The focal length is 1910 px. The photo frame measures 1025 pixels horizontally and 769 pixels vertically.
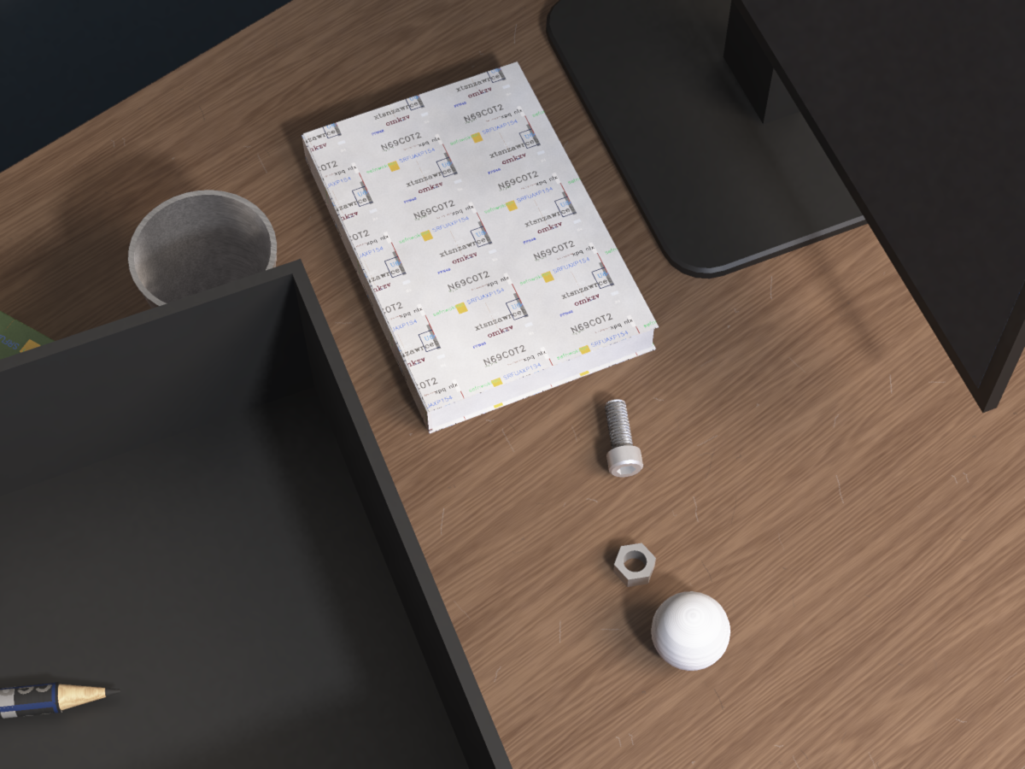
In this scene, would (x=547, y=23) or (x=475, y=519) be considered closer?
(x=475, y=519)

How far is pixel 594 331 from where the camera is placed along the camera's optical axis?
41.19 inches

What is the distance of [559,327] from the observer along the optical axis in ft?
3.437

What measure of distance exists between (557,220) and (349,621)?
0.260 m

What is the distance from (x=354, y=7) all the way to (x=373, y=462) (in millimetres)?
398

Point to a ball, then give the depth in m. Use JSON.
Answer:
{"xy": [690, 631], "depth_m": 0.947}

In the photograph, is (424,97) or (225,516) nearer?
(225,516)

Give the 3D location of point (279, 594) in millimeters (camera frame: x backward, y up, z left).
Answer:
(-996, -110, 122)

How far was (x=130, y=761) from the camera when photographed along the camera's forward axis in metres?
0.953

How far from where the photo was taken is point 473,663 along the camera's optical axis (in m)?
0.980

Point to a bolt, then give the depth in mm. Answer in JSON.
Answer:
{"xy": [621, 442], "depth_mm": 1026}

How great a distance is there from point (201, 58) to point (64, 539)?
32.8 cm

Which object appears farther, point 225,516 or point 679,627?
point 225,516

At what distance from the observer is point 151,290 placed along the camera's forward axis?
3.371 feet

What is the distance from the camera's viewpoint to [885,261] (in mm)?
1098

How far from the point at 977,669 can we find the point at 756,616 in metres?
0.115

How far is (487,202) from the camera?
108.8 cm

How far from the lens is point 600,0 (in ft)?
3.869

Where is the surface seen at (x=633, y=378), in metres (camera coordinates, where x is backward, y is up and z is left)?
(-1.061, 0.004, -0.067)
